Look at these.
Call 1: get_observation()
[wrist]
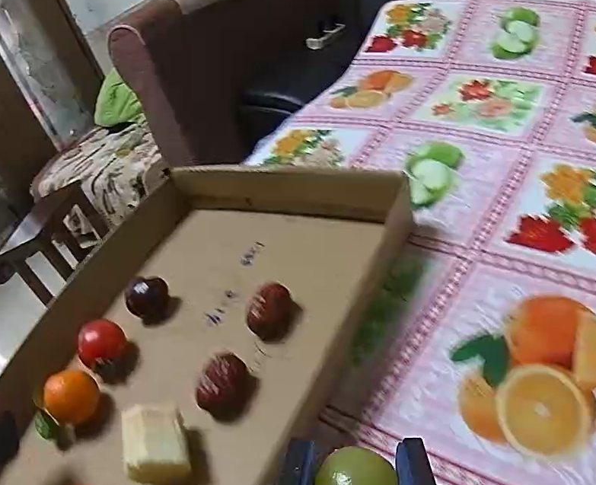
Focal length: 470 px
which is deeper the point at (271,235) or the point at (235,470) point at (271,235)
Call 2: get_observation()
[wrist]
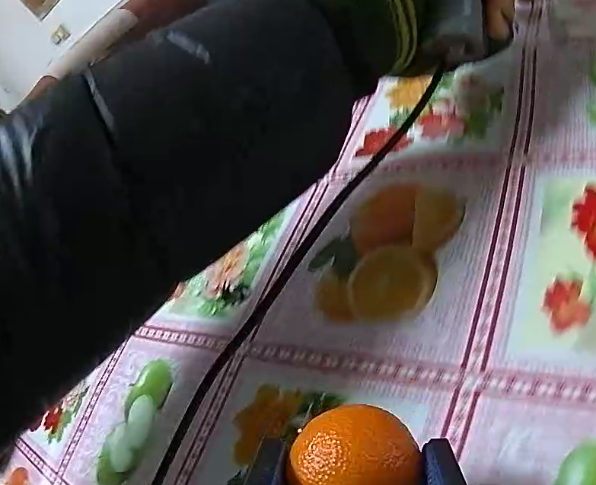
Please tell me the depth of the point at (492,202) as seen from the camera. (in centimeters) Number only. 21.5
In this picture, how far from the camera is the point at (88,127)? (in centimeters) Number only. 15.6
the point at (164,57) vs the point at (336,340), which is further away point at (336,340)
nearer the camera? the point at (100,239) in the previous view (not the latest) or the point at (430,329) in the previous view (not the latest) point at (430,329) in the previous view (not the latest)
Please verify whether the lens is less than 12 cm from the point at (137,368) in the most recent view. no
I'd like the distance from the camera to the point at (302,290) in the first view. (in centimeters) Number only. 26.8
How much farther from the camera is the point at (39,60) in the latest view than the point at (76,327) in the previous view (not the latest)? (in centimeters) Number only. 225.3
